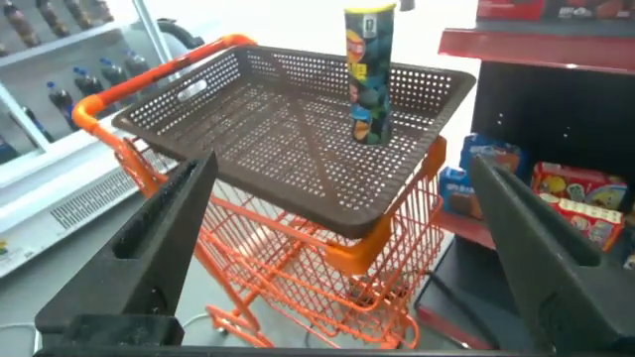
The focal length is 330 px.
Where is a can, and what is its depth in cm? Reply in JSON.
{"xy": [369, 73], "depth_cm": 43.5}
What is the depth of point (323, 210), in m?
0.359
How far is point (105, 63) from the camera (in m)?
1.390
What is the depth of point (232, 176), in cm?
41.9
